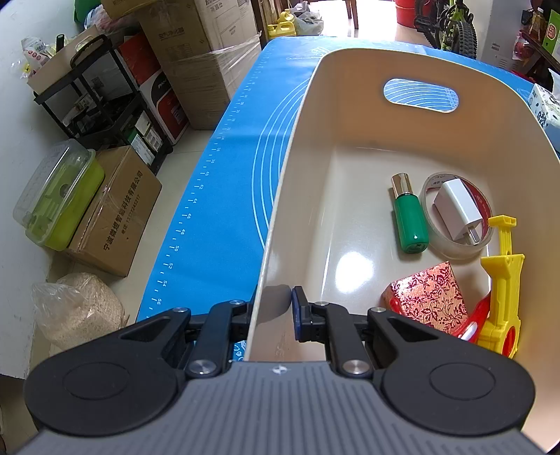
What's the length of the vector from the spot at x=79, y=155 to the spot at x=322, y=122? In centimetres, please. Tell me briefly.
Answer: 74.5 centimetres
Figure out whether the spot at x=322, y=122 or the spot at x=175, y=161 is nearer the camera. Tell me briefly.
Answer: The spot at x=322, y=122.
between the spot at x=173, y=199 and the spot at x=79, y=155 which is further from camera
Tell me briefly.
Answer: The spot at x=173, y=199 is further.
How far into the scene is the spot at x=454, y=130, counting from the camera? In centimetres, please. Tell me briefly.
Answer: Approximately 21.4 centimetres.
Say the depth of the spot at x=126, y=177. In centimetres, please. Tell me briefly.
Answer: Around 70.9 centimetres.
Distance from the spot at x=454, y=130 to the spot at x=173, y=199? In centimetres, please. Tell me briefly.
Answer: Estimated: 86.0 centimetres.
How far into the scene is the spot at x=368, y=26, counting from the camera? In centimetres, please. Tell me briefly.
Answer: 137.7 centimetres, roughly.
